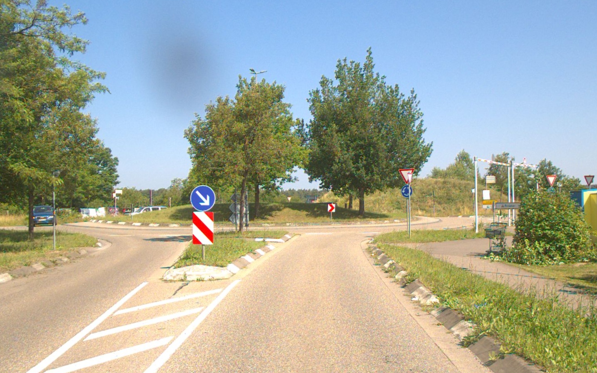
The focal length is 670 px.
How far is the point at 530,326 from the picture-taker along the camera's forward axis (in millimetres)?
7221

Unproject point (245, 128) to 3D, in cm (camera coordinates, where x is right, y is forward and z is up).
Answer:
(-225, 2845, 233)

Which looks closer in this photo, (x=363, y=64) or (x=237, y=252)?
(x=237, y=252)

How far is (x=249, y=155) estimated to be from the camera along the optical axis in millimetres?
29813

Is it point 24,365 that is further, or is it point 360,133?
point 360,133

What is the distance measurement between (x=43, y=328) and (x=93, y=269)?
917cm

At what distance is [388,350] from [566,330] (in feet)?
5.96

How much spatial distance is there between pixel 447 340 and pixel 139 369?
3585 millimetres

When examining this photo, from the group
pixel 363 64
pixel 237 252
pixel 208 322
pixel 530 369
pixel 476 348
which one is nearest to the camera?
pixel 530 369

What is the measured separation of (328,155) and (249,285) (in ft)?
120

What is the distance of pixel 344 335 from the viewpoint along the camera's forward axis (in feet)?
26.1

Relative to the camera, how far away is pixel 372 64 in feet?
164

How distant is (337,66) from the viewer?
5159 centimetres

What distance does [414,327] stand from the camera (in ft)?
28.3

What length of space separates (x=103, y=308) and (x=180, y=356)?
3934mm

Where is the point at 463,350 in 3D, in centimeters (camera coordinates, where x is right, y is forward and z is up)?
(179, 722, -169)

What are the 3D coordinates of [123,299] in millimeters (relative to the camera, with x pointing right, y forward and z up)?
(-2902, 11157, -1796)

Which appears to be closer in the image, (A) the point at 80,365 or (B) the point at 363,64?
(A) the point at 80,365

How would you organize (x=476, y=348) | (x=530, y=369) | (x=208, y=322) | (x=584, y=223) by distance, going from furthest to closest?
(x=584, y=223)
(x=208, y=322)
(x=476, y=348)
(x=530, y=369)

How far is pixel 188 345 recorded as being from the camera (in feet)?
24.3

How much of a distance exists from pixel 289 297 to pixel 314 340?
3740 millimetres

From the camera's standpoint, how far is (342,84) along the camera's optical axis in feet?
165

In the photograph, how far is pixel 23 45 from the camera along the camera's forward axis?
23513 mm
